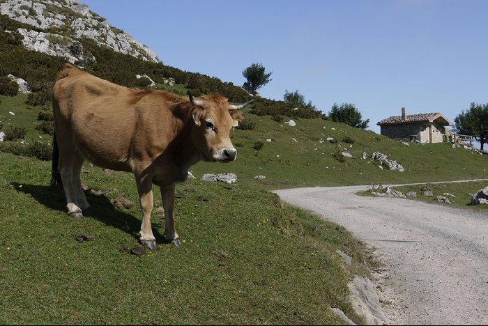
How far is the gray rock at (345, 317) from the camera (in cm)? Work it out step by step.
Opposite edges: (331, 308), (355, 325)
Physical size ≈ 40.8 cm
Size in the image = √((355 − 331)² + (325 − 308)²) = 29 px
Focal length ≈ 410 px
Depth = focal length × physical size / size in the image = 410 × 40.8 / 29 = 576.8 cm
